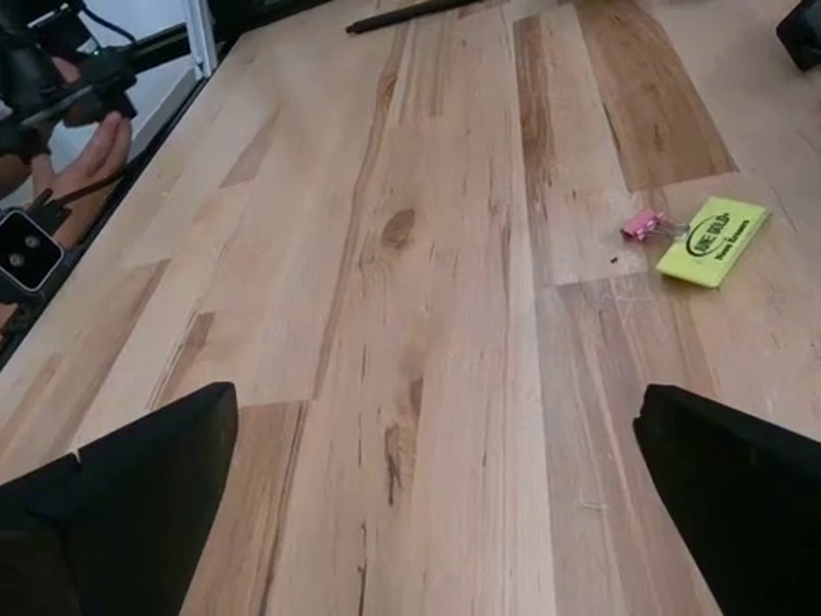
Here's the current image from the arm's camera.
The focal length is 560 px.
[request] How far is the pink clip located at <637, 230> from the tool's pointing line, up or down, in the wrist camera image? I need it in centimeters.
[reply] Up 0.6 cm.
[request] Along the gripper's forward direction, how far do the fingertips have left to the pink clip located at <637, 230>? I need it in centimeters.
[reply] 12.5 cm.
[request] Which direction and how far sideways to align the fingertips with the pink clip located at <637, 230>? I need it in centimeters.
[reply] Right 8.9 cm.
